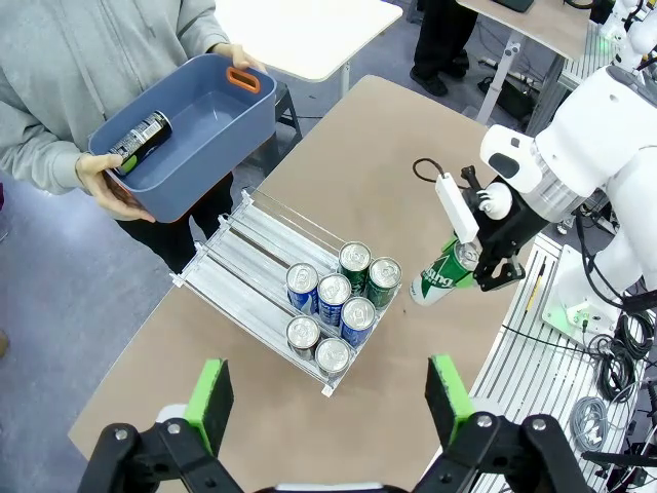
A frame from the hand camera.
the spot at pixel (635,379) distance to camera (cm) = 72.3
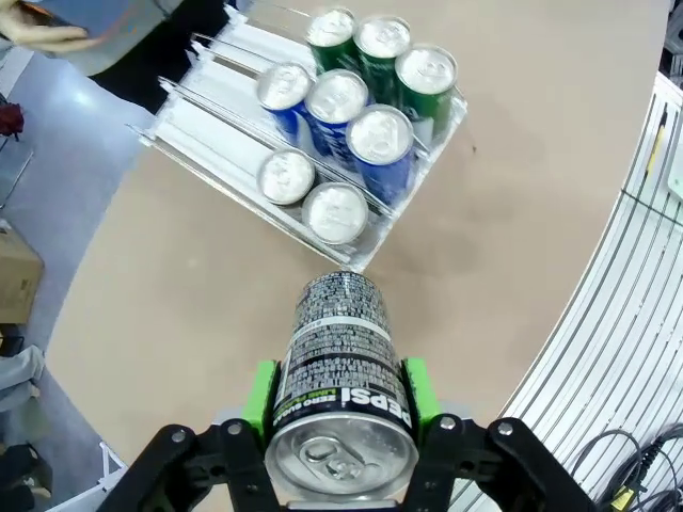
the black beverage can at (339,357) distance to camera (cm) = 12.6
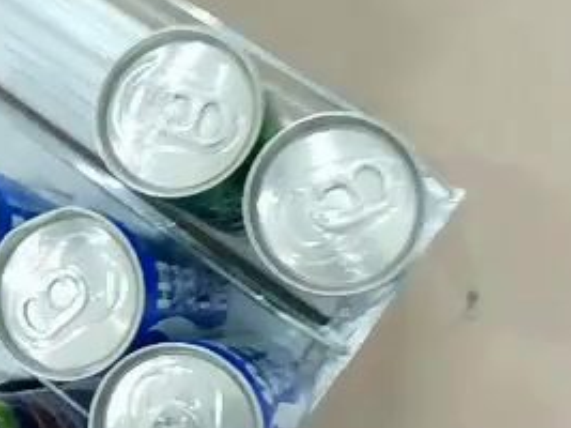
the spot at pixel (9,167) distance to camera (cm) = 37.4
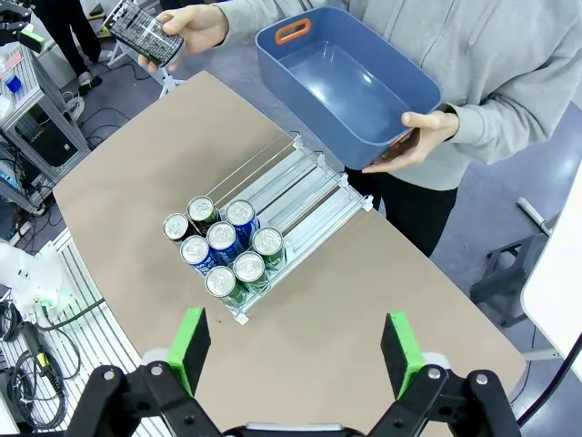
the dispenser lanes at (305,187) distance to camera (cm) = 73.5
